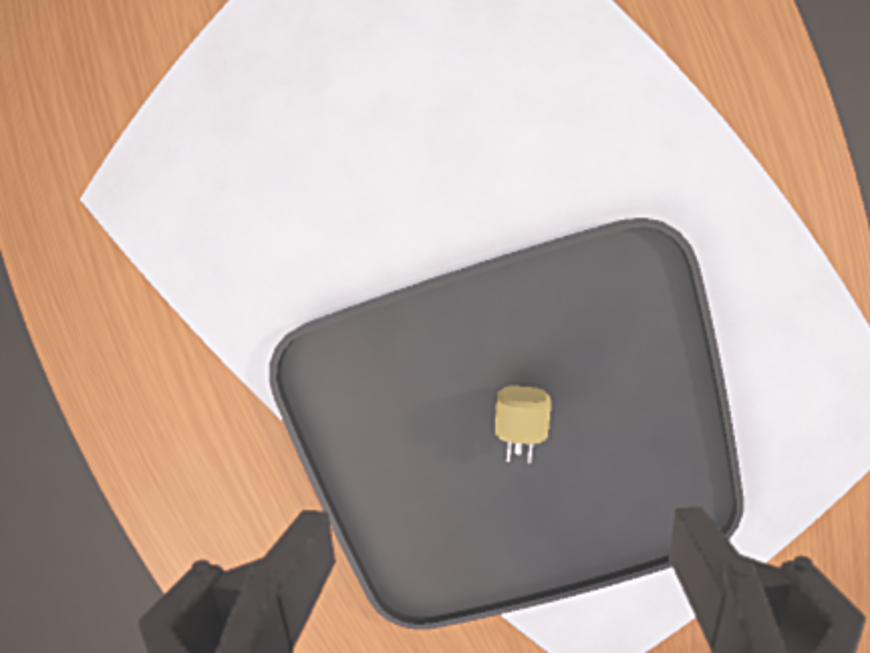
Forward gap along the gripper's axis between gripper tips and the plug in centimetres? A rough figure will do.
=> 17 centimeters ahead.
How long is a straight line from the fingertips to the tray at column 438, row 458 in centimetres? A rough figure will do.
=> The tray is 22 centimeters away.
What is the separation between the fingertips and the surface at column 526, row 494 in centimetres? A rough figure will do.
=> 23 centimeters, roughly.
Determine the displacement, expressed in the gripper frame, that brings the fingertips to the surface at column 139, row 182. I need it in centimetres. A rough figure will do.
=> Estimate: 25 centimeters left, 13 centimeters up and 21 centimeters forward.
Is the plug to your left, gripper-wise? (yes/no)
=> no
